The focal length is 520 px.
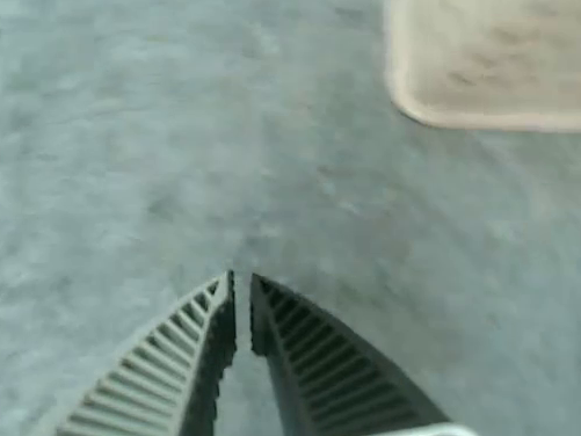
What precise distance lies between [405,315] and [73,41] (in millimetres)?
173

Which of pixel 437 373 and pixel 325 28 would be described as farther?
pixel 325 28

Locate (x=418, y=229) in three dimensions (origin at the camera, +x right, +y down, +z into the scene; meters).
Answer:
(0.053, 0.005, 0.220)

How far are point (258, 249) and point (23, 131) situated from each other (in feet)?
0.330

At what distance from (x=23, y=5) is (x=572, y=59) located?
0.215 m

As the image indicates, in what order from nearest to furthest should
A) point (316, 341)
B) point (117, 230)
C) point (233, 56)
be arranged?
1. point (316, 341)
2. point (117, 230)
3. point (233, 56)

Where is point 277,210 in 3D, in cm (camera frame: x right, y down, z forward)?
(-0.5, -0.3, 21.0)

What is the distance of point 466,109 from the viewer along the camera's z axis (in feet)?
0.756

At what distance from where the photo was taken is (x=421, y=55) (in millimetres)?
216

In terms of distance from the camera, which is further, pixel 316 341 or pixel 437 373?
pixel 437 373

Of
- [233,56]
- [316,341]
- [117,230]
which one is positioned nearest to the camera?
[316,341]

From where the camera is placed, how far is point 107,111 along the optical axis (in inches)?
8.09

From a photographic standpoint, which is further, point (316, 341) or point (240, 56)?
point (240, 56)

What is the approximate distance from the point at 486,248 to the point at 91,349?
16.1 centimetres

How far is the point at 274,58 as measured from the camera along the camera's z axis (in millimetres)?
223

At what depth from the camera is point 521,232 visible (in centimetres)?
22.8

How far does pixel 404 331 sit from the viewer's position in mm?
209

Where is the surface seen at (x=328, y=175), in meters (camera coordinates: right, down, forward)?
(0.016, -0.018, 0.217)

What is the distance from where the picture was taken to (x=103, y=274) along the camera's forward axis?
0.193 m

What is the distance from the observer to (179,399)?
3.47 inches

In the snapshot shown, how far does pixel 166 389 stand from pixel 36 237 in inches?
4.94

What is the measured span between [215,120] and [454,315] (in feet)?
0.411

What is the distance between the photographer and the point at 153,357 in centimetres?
9.8
